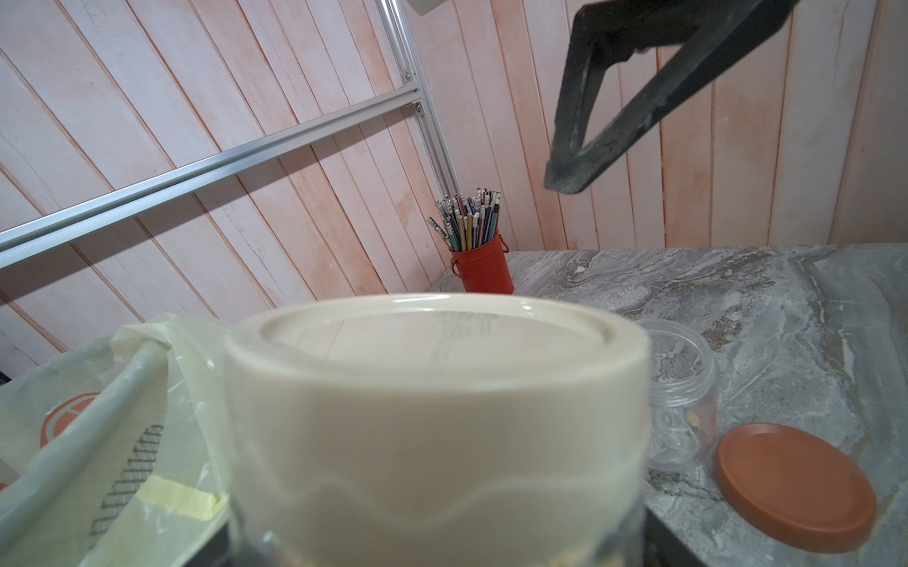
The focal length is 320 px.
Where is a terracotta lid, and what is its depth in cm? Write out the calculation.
Position in the image: (796, 487)
Edge pixels: (773, 537), (817, 437)
Apparent span = sqrt((817 - 773)**2 + (537 - 437)**2) = 109 px
True span ~ 8.1 cm
Distance from the camera = focal length * true span / apparent span = 320 * 8.1 / 109 = 23.8 cm
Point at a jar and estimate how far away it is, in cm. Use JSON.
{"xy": [688, 394], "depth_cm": 22.6}
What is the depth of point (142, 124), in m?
0.413
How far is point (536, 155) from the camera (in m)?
0.635
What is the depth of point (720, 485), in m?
0.252
